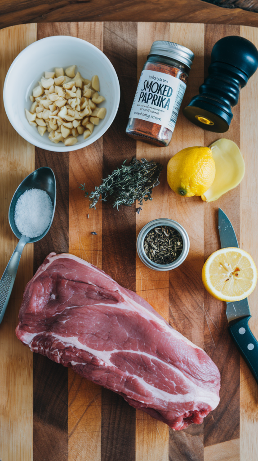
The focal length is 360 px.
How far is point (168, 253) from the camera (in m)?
0.417
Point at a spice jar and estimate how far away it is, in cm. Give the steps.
Location: (160, 92)
Edge pixels: (145, 141), (175, 43)
Size in the image = sqrt((175 - 145)**2 + (141 - 43)**2) = 102 px
Physical size ~ 11.2 cm
Distance = focal length * physical size / size in the image = 360 * 11.2 / 102 = 39.5 cm
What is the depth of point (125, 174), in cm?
42.0
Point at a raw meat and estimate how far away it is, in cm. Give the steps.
Location: (117, 341)
Edge pixels: (28, 282), (213, 408)
Size in the image = sqrt((213 - 28)**2 + (408 - 282)**2) = 224 px
Physical size ~ 24.3 cm
Distance = focal length * physical size / size in the image = 360 * 24.3 / 224 = 39.1 cm
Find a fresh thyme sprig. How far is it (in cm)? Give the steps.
Location: (128, 183)
Edge pixels: (90, 200), (162, 169)
Size in the image = sqrt((162 - 90)**2 + (200 - 169)**2) = 78 px
Physical size ~ 9.1 cm
Distance = focal length * physical size / size in the image = 360 * 9.1 / 78 = 42.0 cm
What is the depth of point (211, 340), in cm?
43.9
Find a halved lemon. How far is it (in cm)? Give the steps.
Location: (229, 274)
Edge pixels: (202, 277), (256, 270)
Size in the image = sqrt((256 - 202)**2 + (277 - 270)**2) = 54 px
Physical size ~ 6.2 cm
Distance = focal length * physical size / size in the image = 360 * 6.2 / 54 = 41.3 cm
